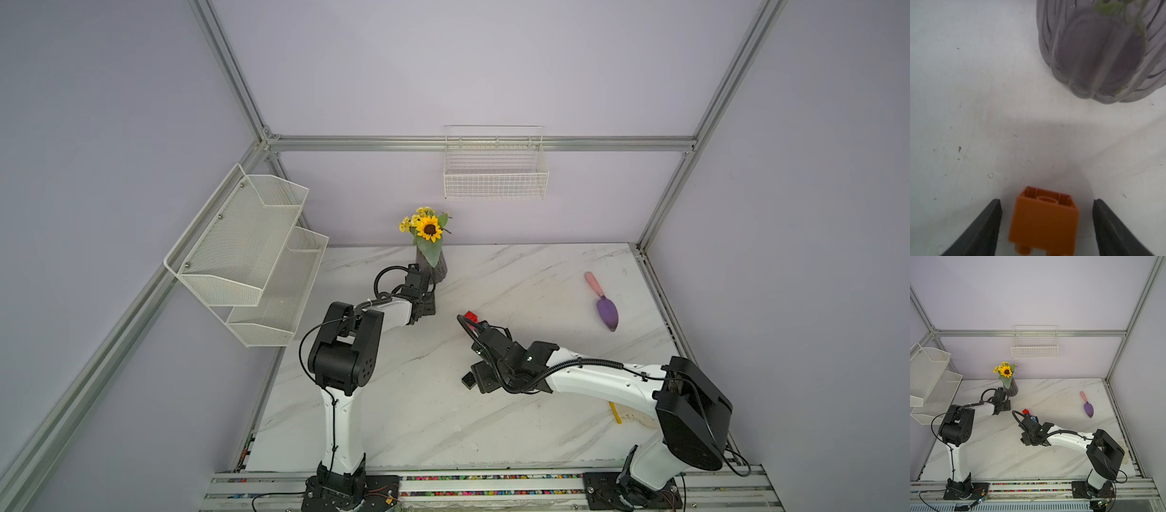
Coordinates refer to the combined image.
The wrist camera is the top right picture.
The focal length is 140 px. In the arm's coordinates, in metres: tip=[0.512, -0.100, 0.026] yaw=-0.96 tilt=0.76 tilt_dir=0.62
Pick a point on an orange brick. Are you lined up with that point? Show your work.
Orange brick: at (1043, 219)
Spot straight below the gripper: (1049, 207)
Error right in the image ~ -0.003 m
Error up in the image ~ 0.000 m
Image right, in the arm's axes = (cos(yaw), sin(yaw)) = (cos(-0.96), sin(-0.96)) = (0.574, -0.819)
Image up, in the arm's axes = (-sin(yaw), cos(yaw)) = (0.819, 0.574)
Move = error right * image right + error up * image up = -0.003 * (0.574, -0.819) + 0.000 * (0.819, 0.574) = (-0.002, 0.002) m
New position = tip + move = (0.512, -0.100) + (-0.002, 0.002) = (0.510, -0.098) m
Distance to move = sqrt((-0.002)**2 + 0.002**2) = 0.003 m
Lined up (within 0.02 m)? 0.003 < 0.02, so yes
